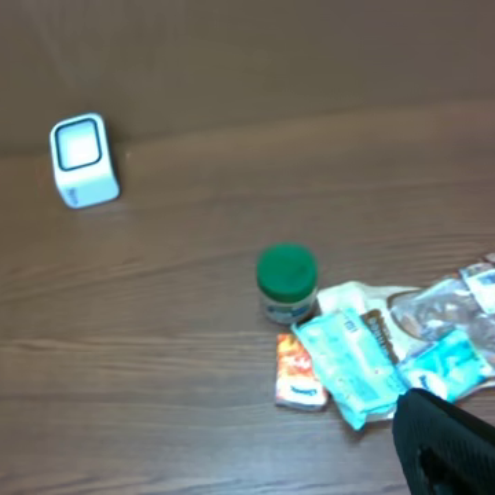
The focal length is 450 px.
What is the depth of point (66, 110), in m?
0.751
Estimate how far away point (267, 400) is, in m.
0.493
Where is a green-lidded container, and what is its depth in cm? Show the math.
Location: (288, 263)
Edge pixels: (287, 244), (287, 323)
Span in the image = 323 - 244 = 79 px
Physical span ≈ 9.3 cm
Depth = focal length * physical span / span in the image = 450 * 9.3 / 79 = 53.0 cm
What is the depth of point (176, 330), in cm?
56.4
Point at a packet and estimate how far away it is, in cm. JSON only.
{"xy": [468, 334], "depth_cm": 46.3}
